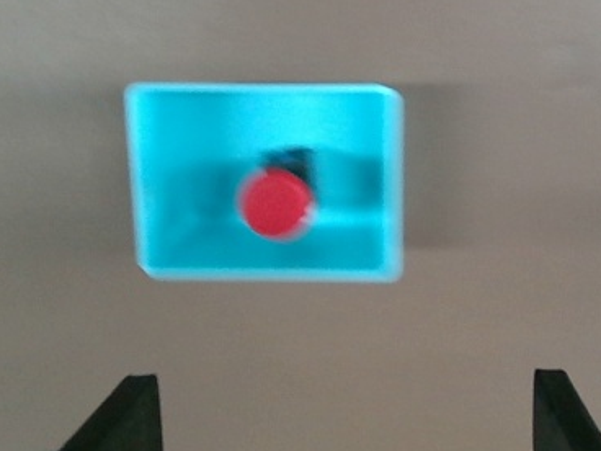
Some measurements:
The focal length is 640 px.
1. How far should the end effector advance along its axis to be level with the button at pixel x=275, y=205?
About 17.6 centimeters.
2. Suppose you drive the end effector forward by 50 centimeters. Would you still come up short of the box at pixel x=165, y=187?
no
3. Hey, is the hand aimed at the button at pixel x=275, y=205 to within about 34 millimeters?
no
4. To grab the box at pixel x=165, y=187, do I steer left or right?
For the box at pixel x=165, y=187, it's left.
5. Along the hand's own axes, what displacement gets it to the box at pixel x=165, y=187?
It's 12.3 centimeters to the left, 2.0 centimeters up and 21.3 centimeters forward in the gripper's frame.
